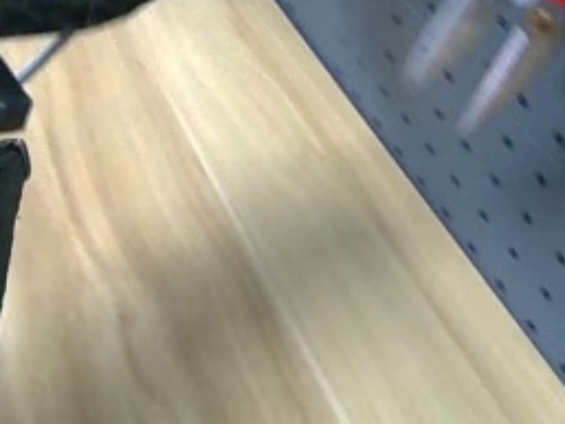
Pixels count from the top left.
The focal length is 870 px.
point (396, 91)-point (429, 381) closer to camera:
Point (429, 381)
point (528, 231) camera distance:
38.6cm
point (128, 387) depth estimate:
38.1cm
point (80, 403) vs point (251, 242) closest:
Point (80, 403)
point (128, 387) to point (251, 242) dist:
9.6cm
